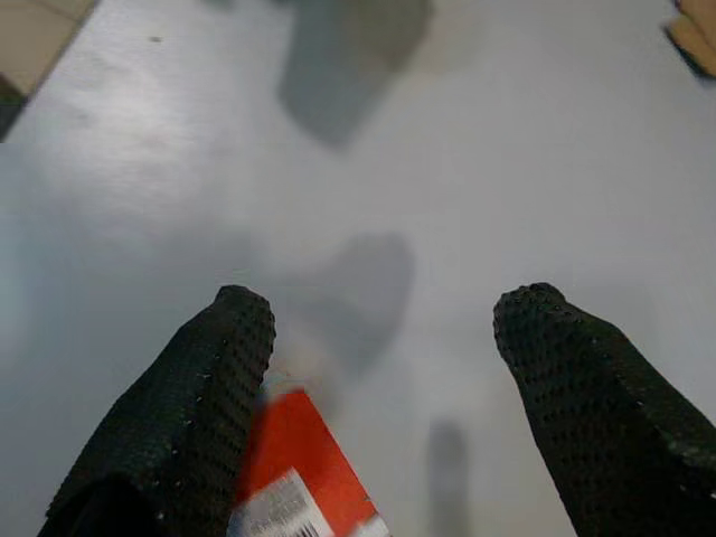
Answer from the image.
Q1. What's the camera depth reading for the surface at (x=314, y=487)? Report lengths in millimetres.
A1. 115 millimeters

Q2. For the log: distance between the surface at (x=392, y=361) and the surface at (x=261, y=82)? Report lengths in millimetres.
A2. 99 millimeters

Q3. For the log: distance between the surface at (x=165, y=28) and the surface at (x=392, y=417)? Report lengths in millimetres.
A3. 139 millimeters

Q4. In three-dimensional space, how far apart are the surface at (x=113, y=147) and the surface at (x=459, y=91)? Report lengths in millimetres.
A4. 123 millimeters

